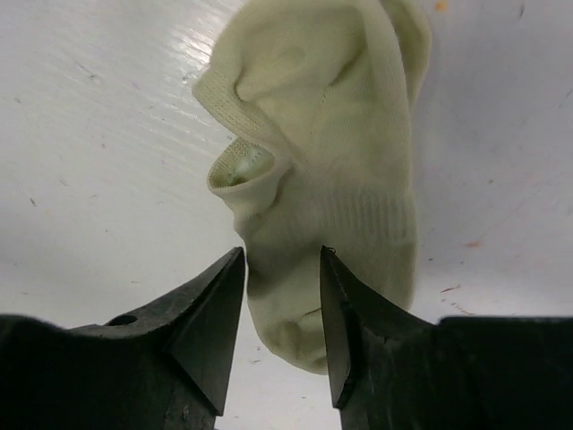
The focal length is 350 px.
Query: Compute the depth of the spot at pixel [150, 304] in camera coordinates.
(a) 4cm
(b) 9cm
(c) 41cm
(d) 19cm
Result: b
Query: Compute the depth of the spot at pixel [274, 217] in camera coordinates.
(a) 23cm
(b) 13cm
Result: b
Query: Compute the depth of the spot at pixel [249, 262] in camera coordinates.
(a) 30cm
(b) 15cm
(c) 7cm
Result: b
